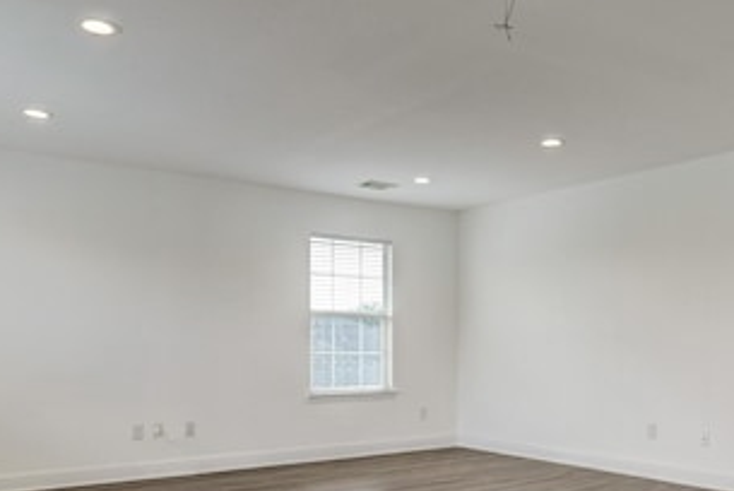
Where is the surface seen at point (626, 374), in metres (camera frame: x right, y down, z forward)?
(2.14, 1.06, 5.76)

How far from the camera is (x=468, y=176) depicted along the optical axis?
20.2 feet

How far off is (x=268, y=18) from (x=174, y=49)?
2.02 ft

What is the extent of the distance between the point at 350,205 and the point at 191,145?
2053 mm

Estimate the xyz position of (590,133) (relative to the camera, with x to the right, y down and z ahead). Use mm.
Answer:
(1491, -729, 4841)

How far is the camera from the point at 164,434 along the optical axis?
19.7ft

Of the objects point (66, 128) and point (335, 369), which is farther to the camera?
point (335, 369)

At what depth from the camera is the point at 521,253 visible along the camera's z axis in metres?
6.96

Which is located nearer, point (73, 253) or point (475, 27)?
point (475, 27)

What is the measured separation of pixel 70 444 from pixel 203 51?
11.1 ft

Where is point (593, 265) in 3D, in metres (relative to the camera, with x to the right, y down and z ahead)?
(1.96, 0.18, 6.18)

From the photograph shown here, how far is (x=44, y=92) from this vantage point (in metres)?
4.41

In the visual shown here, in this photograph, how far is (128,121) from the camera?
16.1ft

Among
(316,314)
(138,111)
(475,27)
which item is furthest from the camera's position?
(316,314)

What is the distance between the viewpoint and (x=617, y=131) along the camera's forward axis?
15.7 feet

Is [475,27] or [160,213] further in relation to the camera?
[160,213]

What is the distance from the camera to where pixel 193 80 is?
412cm

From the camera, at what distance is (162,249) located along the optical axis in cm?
618

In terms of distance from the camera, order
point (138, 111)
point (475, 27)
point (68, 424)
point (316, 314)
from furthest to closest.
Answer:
point (316, 314) > point (68, 424) > point (138, 111) > point (475, 27)

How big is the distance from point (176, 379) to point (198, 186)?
1605 millimetres

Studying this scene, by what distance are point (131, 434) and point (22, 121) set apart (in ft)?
7.95

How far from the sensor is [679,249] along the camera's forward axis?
546 centimetres

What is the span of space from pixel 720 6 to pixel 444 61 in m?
1.29
